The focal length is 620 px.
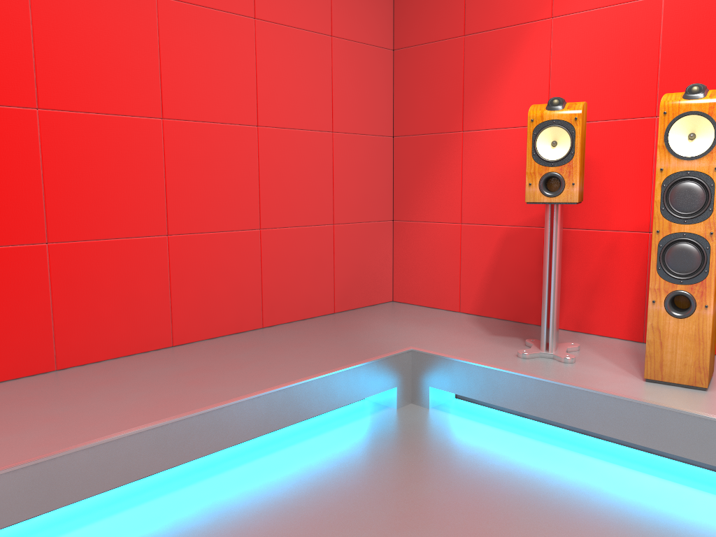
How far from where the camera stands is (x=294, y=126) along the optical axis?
3.17 metres

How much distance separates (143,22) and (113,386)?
57.9 inches

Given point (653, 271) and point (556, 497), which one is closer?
point (556, 497)

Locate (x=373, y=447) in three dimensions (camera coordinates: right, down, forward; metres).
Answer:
(0.06, 0.66, 2.30)

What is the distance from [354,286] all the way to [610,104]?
1.63 meters

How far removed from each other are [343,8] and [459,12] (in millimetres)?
621

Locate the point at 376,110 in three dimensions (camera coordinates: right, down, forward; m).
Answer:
(0.11, -0.91, 3.59)

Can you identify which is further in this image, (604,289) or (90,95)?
(604,289)

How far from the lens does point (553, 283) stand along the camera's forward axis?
2540 millimetres

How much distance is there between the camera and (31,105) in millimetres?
2277

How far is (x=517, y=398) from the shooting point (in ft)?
7.81

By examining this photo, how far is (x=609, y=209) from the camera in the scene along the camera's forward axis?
2.85 m

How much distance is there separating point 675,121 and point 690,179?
20 cm

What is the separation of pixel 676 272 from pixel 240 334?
75.1 inches

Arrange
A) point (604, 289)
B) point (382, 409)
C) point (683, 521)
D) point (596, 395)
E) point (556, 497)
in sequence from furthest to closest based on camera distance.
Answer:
point (604, 289)
point (382, 409)
point (596, 395)
point (556, 497)
point (683, 521)

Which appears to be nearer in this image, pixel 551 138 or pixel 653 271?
pixel 653 271

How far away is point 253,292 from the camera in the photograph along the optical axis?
3.07 metres

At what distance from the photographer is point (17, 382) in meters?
2.29

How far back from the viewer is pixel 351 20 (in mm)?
3383

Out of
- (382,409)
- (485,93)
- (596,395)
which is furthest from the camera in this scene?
(485,93)

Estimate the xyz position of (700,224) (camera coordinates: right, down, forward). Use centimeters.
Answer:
(116, -15, 210)

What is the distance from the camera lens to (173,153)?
2.70 m

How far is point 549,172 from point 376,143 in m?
1.36
